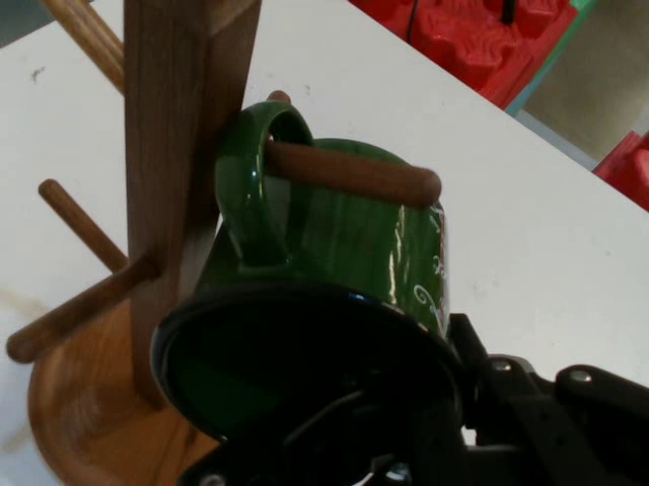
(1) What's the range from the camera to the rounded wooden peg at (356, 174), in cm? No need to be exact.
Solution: 14 cm
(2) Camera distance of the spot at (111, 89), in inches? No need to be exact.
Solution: 20 in
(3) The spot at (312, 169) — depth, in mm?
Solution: 146 mm
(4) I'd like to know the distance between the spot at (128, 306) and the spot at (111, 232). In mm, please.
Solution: 75 mm
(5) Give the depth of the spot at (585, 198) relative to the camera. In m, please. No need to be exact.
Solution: 0.59 m
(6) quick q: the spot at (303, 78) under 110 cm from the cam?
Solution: yes
